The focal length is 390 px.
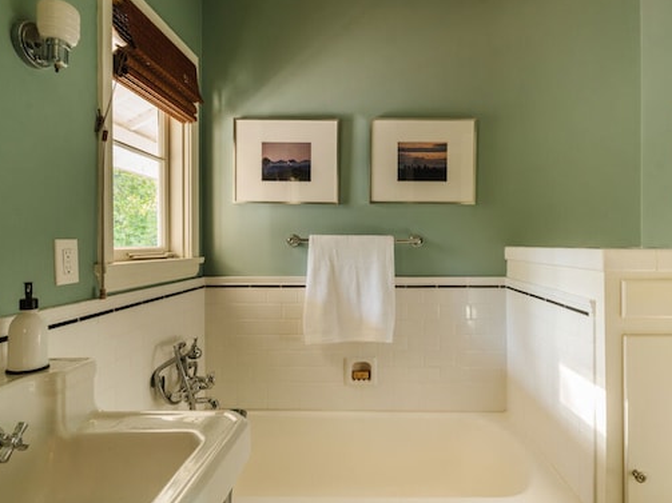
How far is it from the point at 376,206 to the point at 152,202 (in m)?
0.96

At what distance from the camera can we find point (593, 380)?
1.06m

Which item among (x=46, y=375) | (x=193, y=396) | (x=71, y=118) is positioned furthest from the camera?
(x=193, y=396)

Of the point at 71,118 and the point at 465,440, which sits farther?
the point at 465,440

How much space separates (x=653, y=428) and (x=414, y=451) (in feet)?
3.22

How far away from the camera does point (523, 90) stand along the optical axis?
1.79 meters

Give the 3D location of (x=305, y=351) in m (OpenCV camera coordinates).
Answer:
(-0.14, 0.47, 1.85)

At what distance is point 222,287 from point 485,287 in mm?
1248

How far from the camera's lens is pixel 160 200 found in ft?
5.62

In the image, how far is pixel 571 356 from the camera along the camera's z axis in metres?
1.19

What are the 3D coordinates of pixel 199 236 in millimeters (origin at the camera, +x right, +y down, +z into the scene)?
(-626, -67, 1861)

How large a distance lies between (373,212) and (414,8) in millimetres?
979

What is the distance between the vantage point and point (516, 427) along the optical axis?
163 centimetres

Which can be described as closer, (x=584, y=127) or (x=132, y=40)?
(x=132, y=40)

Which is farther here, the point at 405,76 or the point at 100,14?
the point at 405,76

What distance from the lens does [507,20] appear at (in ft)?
5.88

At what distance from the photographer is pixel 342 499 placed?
3.78 feet

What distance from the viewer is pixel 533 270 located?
1478mm

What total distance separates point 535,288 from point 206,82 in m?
1.73

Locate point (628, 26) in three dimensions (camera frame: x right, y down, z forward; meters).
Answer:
(1.38, -1.07, 1.75)

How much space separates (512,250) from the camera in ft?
5.58

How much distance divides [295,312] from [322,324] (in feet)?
0.67

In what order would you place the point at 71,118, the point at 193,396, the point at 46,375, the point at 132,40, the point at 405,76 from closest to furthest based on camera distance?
the point at 46,375 < the point at 71,118 < the point at 132,40 < the point at 193,396 < the point at 405,76
